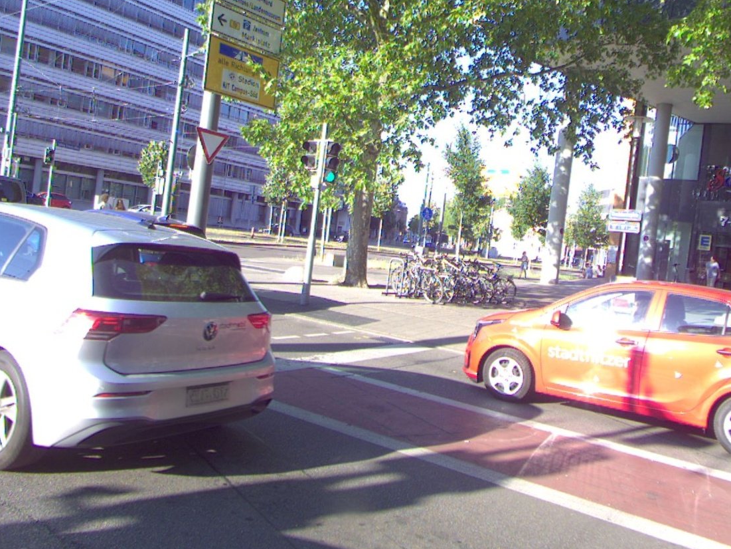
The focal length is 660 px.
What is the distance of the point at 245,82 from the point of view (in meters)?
15.2

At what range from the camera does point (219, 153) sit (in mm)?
15004

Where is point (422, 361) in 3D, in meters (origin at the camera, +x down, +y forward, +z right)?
(1.15, 9.02, 0.79)

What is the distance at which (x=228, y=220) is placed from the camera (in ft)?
265

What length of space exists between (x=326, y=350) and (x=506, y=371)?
2828 mm

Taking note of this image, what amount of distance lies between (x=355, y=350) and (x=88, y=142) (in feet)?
203

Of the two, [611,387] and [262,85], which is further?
[262,85]

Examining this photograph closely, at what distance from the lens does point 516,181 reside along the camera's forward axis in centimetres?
4803

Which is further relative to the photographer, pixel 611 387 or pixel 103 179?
pixel 103 179

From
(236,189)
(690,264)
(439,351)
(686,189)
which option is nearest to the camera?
(439,351)

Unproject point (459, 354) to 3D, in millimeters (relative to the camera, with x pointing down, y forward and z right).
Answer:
(1175, 10003, 1435)

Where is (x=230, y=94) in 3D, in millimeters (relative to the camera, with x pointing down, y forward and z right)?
(-3927, 14891, -3039)

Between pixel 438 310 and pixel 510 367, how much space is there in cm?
730

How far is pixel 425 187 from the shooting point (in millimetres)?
53051

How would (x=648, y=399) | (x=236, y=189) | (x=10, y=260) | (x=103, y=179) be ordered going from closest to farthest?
(x=10, y=260) → (x=648, y=399) → (x=103, y=179) → (x=236, y=189)

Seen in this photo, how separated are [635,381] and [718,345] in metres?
0.85

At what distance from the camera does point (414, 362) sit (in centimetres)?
896

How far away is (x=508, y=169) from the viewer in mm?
48380

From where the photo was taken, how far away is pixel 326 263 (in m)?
27.6

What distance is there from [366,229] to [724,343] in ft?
40.7

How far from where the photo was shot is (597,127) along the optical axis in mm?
22007

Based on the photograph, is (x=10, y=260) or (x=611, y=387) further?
(x=611, y=387)

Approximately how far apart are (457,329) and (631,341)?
18.5ft
